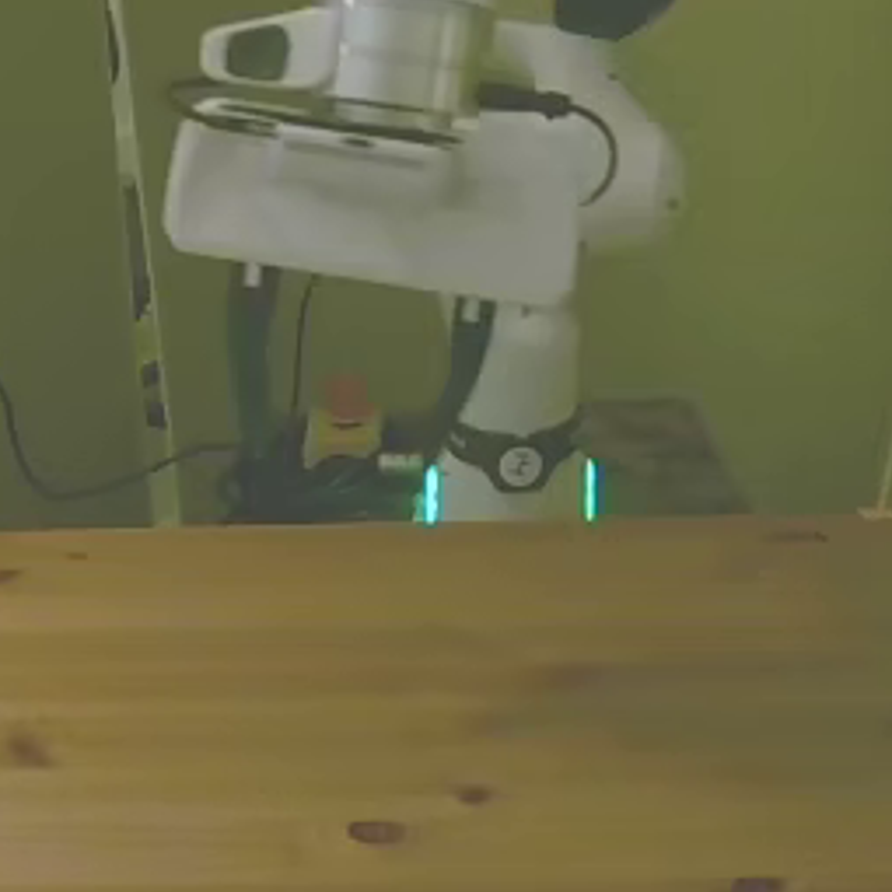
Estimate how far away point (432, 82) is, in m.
0.596
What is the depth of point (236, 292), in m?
0.668
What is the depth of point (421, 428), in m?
0.668
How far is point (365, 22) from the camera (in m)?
0.586
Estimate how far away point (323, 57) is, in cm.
59.8
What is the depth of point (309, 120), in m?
0.627
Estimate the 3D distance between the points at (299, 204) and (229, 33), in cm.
8.0
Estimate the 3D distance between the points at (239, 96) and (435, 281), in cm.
12.2
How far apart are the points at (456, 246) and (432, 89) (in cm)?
7.0
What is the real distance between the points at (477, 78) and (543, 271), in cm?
9.0
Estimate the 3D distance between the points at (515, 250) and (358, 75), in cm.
10.4
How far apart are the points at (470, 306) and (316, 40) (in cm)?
13.6
